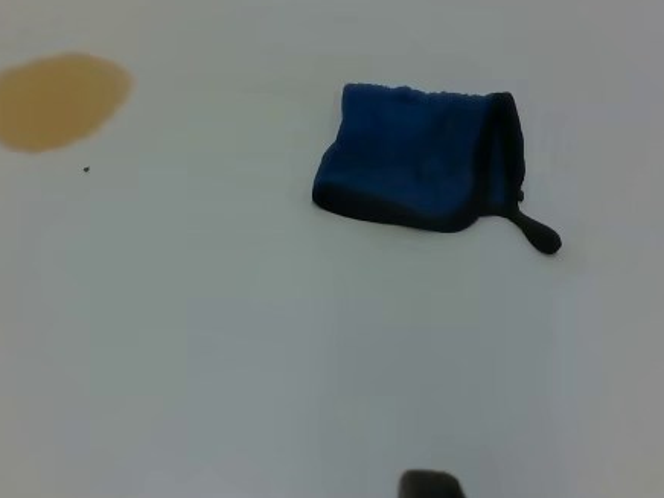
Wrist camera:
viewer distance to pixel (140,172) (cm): 59
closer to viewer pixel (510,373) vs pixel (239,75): pixel (510,373)
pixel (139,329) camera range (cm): 53
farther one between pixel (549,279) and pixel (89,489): pixel (549,279)
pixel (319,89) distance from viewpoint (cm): 64
